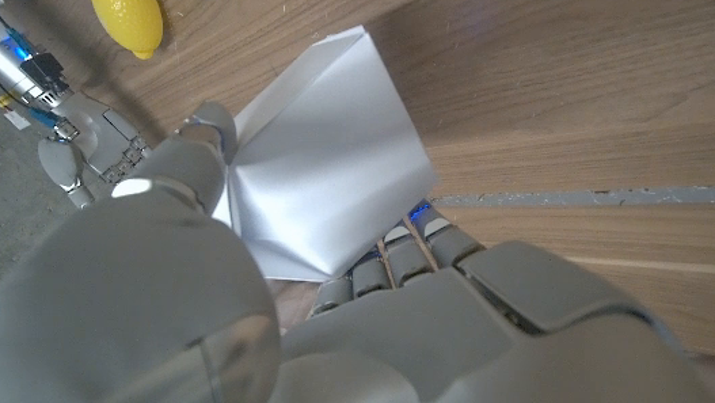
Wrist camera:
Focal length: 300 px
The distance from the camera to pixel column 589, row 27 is 8.6 in.
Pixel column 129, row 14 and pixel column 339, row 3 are 8.7 in apart.
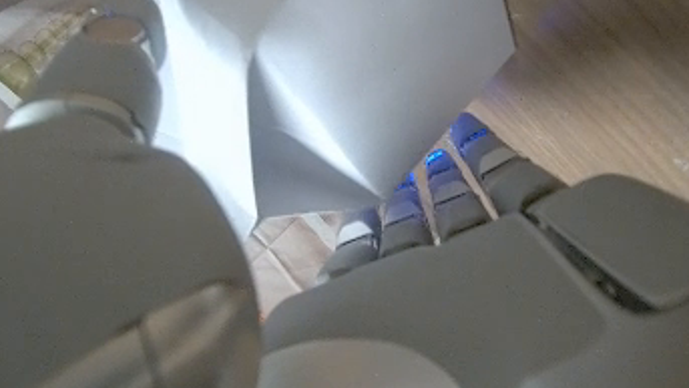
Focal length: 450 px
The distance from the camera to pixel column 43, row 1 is 22.6 in.
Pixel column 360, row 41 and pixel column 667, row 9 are 3.0 in apart.
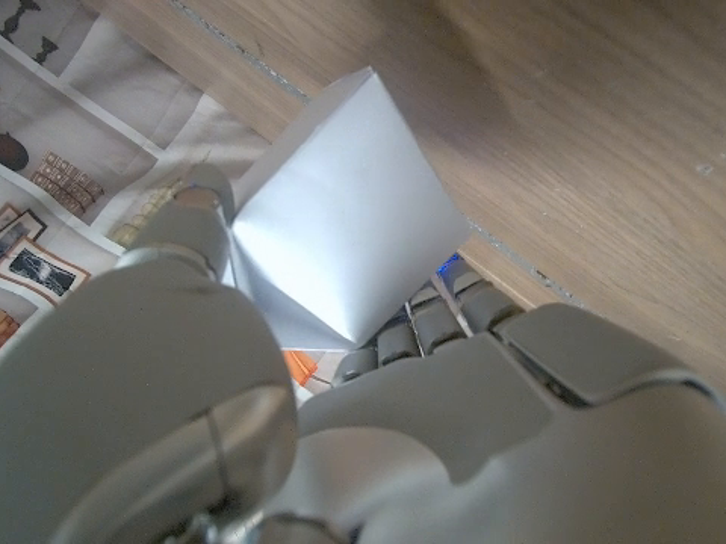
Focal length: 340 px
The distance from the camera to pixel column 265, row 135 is 22.3 in.
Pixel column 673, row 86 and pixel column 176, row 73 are 27.6 in apart.
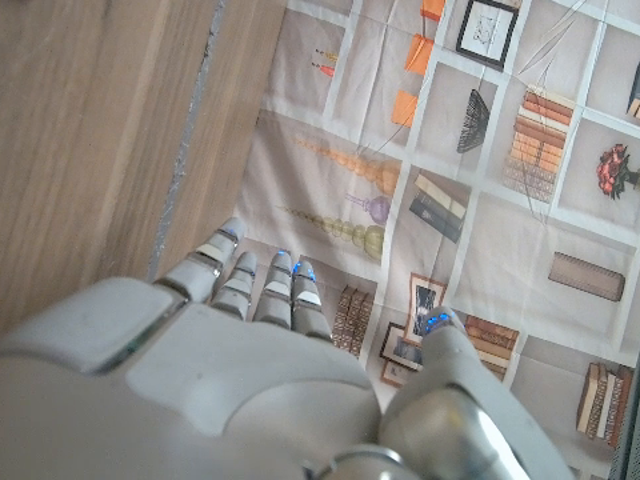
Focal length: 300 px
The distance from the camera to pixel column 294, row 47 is 20.9 in.
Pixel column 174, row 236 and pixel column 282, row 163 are 11.0 in apart.
